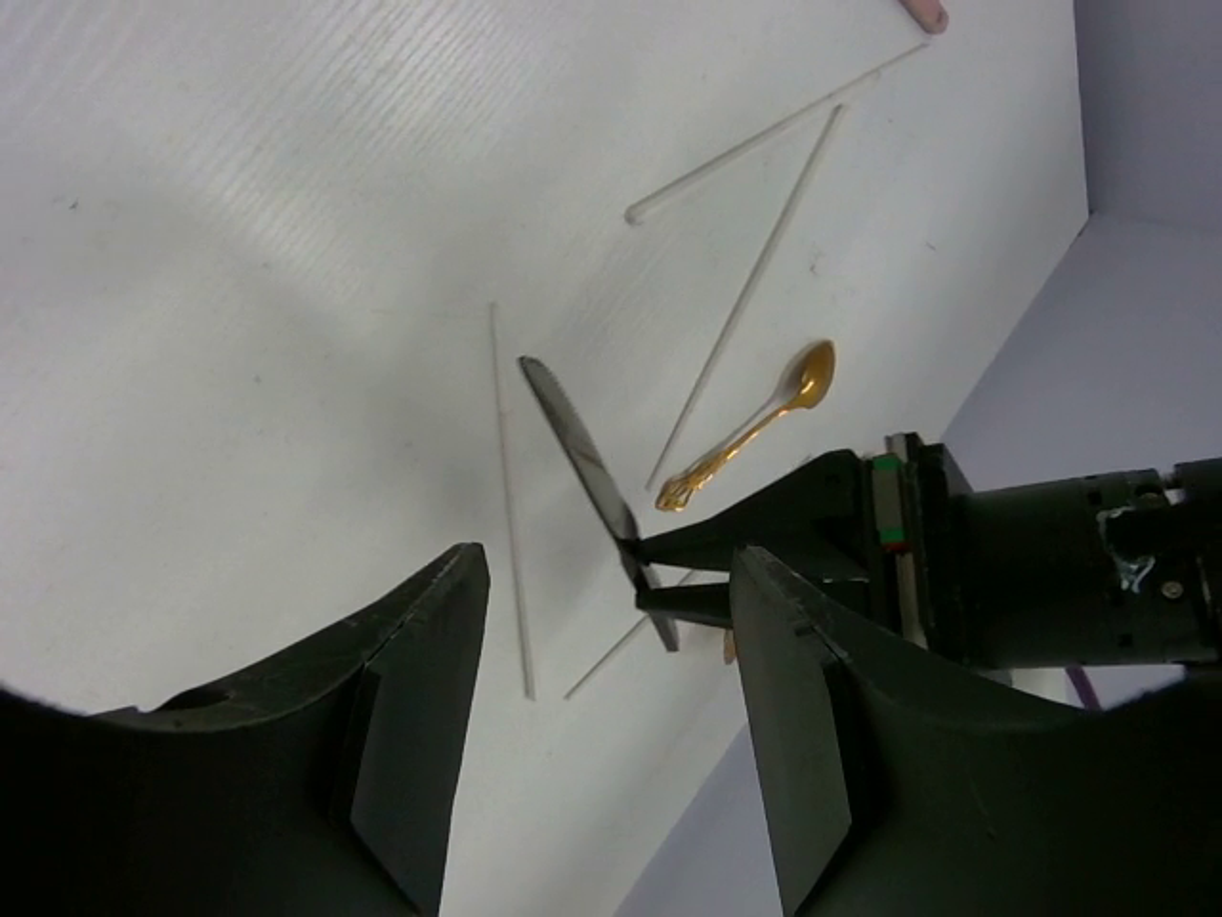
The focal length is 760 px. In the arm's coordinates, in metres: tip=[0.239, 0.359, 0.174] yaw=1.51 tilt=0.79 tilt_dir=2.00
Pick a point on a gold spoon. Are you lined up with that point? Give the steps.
Gold spoon: pixel (816, 363)
Where the gripper would land if it went straight down: (285, 337)
Error right in the image ~ 0.307 m
Error up in the image ~ -0.092 m
Image right, in the arm's axes = (cos(yaw), sin(yaw)) = (cos(1.51), sin(1.51)) = (0.061, 0.998)
Image up, in the arm's axes = (-sin(yaw), cos(yaw)) = (-0.998, 0.061)
Move = error right * image right + error up * image up = 0.307 * (0.061, 0.998) + (-0.092) * (-0.998, 0.061) = (0.111, 0.301) m
Goal = tip + move = (0.239, 0.359) + (0.111, 0.301) = (0.350, 0.660) m
Length of the move = sqrt(0.111**2 + 0.301**2) = 0.321 m
Lined up (within 0.02 m)? 0.321 >= 0.02, so no
